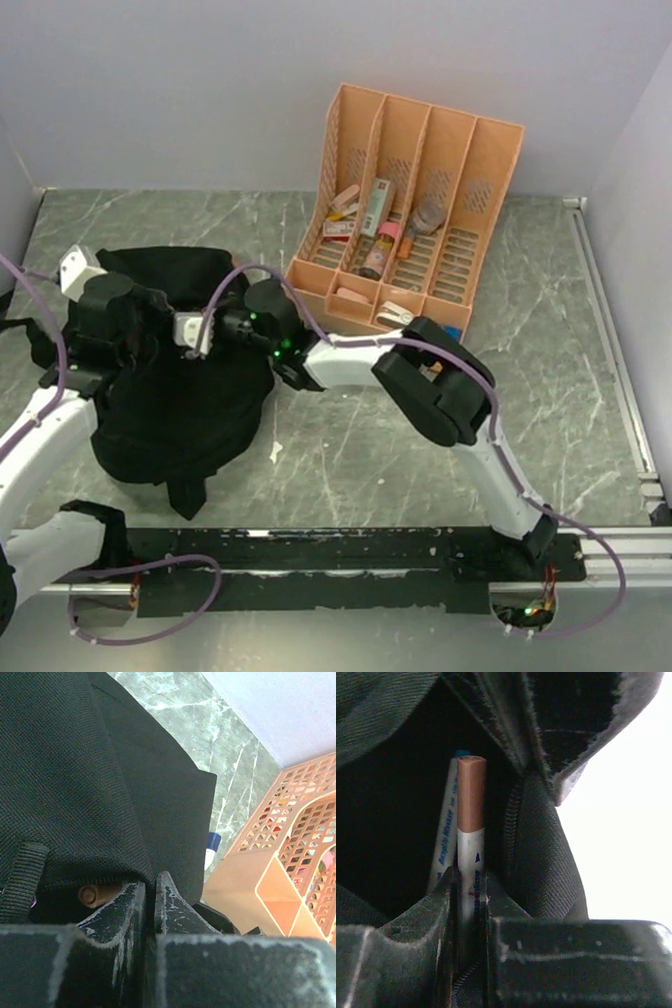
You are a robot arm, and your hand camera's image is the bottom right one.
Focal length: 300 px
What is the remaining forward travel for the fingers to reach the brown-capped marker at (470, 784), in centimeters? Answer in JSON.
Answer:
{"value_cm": 1.1}
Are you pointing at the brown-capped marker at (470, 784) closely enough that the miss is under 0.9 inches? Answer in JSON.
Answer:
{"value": false}
